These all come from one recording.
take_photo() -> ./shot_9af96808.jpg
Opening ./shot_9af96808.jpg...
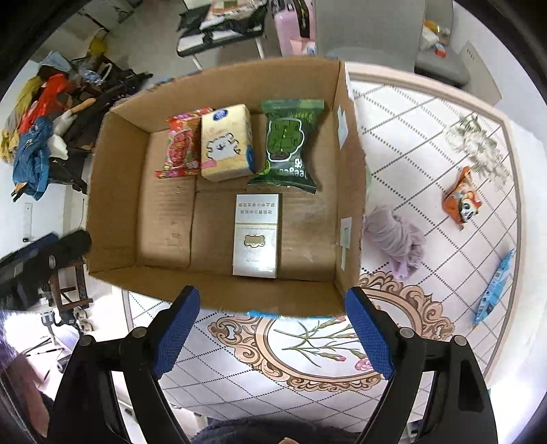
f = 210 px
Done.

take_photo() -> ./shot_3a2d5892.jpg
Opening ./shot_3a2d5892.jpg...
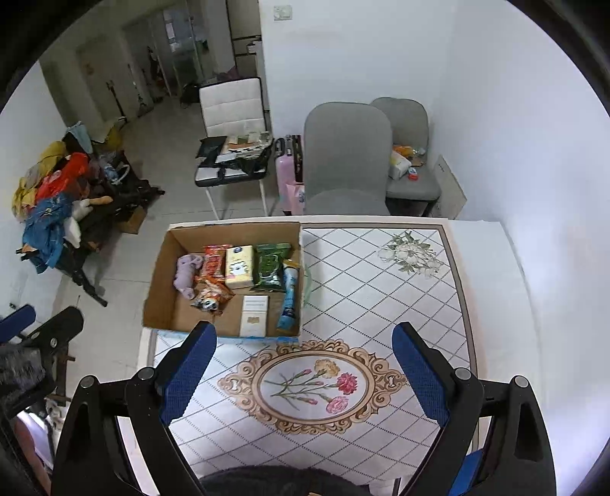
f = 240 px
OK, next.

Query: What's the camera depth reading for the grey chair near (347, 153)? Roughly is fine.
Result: 96 centimeters
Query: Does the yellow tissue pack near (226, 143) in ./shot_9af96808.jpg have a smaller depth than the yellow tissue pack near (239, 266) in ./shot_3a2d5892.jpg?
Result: yes
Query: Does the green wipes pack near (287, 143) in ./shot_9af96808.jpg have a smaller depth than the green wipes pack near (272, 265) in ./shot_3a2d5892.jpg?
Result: yes
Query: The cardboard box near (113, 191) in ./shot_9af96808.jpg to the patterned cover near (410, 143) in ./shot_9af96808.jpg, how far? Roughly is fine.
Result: 47 centimeters
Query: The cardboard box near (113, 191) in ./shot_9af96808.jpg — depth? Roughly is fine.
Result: 26 centimeters
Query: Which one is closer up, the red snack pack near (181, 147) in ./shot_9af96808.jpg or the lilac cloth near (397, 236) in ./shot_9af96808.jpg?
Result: the lilac cloth
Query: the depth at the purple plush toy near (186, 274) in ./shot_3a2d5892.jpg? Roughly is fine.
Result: 53 centimeters
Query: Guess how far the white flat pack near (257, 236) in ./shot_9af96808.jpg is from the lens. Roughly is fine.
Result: 26 centimeters
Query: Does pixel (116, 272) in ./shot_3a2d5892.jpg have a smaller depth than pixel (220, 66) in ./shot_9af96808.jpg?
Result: no
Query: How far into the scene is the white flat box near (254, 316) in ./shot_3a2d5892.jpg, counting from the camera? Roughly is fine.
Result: 50 centimeters
